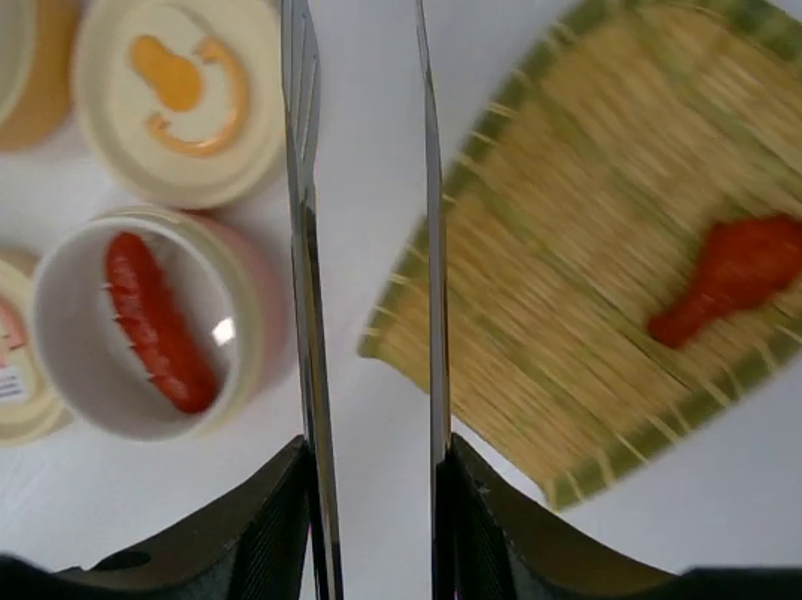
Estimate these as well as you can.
To push the woven yellow tray at column 657, row 118 off the farther of the photo's left and right edges, which side of it do I poke, right or left?
Answer:
right
If this photo were printed on thin paper, held up to a light and viewed from the back, on which side would the pink handle at column 14, row 335 be: right or left?
Answer:
right
With the gripper at the image centre, which of its sides is less likely to bump the woven yellow tray at column 657, row 118, left or right?
Answer:
left
If you kept only the pixel columns with index below width / 2, would the pink handle at column 14, row 335 still be visible?
Answer:
yes
